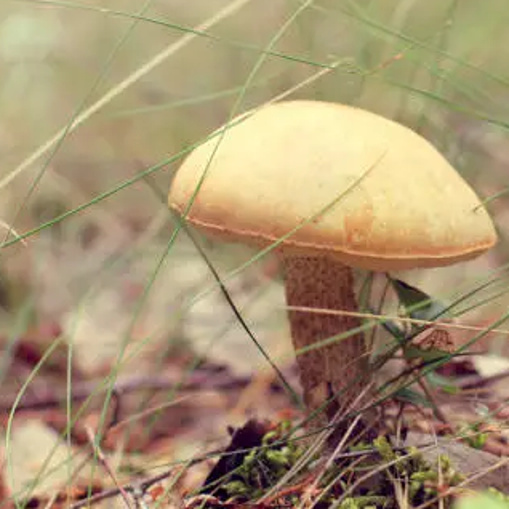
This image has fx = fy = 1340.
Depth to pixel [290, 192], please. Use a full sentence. The range from the camera to pixel [290, 192] is 32.2 centimeters.
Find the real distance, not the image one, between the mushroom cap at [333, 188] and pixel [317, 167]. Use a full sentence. A straight line from the mushroom cap at [333, 188] to pixel [317, 167] would be 0.8 centimeters long.
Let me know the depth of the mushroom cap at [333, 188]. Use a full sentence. Measured from the camera, the mushroom cap at [333, 188] is 32.3 centimeters away.
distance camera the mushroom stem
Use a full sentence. The camera sees the mushroom stem at a depth of 37.0 centimeters.
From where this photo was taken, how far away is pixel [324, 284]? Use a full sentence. The estimated depth of pixel [324, 284] from the camera is 36.5 centimeters.
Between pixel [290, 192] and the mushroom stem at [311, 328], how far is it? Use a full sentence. The actual distance between the mushroom stem at [311, 328] and pixel [290, 192] is close to 6.1 centimeters.
